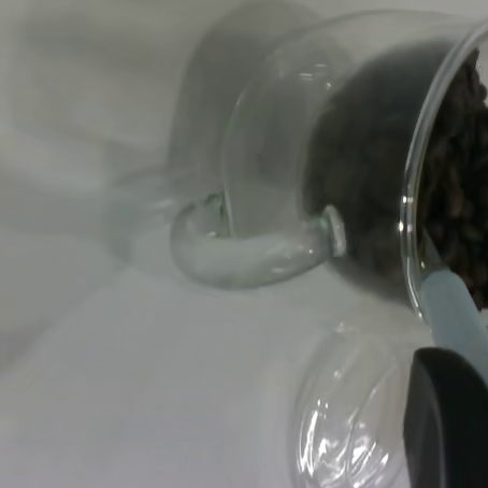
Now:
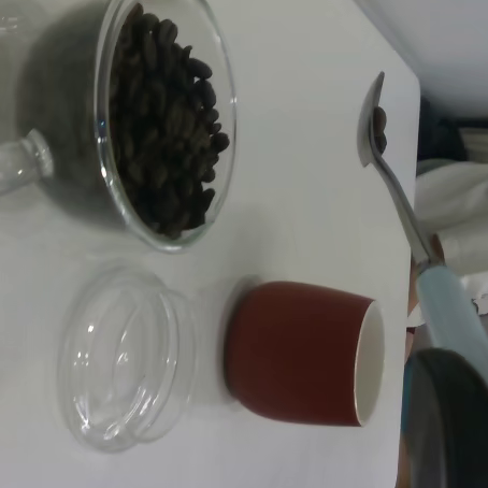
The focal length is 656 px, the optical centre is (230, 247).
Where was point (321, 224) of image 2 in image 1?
out of view
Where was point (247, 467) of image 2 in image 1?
out of view
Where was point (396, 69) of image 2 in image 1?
out of view
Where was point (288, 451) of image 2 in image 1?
out of view
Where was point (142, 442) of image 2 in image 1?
out of view
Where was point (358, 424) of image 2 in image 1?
out of view
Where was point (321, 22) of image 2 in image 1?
out of view
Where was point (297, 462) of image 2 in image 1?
out of view
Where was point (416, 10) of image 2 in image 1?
out of view
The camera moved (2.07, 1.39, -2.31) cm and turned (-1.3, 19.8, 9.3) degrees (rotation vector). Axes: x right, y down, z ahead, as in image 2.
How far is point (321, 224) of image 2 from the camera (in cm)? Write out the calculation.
Same point in image 1: out of view, so can't triangulate
Estimated depth ≈ 58.9 cm
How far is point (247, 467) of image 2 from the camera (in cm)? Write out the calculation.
Same point in image 1: out of view, so can't triangulate
Estimated depth ≈ 47.5 cm
